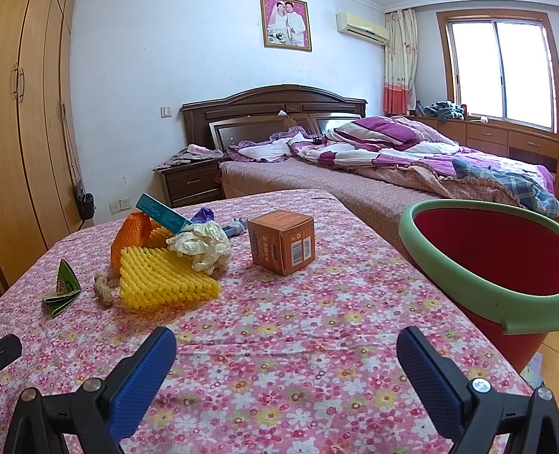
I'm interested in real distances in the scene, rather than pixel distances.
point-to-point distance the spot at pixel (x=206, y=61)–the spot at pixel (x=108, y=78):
2.8 feet.
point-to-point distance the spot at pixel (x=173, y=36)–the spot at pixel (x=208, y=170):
4.3 feet.
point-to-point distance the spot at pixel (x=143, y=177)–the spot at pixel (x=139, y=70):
3.0 feet.
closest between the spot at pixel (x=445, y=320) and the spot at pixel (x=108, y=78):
The spot at pixel (x=445, y=320).
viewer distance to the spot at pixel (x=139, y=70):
5.6 feet.
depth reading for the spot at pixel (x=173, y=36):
5.7 feet.
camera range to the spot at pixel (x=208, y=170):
6.2 feet.
